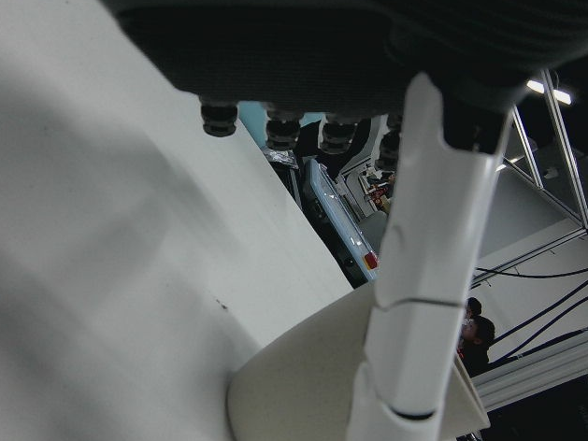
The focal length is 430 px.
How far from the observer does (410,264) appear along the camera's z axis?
0.259 feet

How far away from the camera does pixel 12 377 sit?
12.3cm

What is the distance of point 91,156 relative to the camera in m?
0.21

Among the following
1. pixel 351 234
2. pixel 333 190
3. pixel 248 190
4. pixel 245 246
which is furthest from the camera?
pixel 333 190

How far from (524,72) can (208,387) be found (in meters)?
0.19

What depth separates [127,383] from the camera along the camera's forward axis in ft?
0.53

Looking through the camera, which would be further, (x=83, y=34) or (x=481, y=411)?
(x=83, y=34)

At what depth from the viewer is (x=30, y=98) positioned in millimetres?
189

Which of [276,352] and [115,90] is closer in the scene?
[276,352]

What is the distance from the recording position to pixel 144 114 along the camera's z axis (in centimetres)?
28.5

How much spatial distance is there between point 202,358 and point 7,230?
105mm

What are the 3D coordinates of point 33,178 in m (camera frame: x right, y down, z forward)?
(-0.101, -0.016, 0.167)

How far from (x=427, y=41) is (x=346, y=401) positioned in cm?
14.6

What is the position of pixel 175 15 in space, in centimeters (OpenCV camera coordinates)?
(-2.1, -3.6, 7.5)

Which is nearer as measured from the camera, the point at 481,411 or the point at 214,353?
the point at 481,411

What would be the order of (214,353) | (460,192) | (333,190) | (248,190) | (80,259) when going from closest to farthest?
1. (460,192)
2. (80,259)
3. (214,353)
4. (248,190)
5. (333,190)

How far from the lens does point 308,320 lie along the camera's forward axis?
0.21 metres

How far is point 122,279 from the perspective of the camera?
18.6cm

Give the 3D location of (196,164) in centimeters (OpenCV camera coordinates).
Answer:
(-7.3, -4.2, 32.5)

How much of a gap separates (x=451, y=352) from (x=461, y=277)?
0.02 meters

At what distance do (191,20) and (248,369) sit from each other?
172 millimetres

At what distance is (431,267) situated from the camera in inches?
3.05

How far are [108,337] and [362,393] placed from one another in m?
0.11
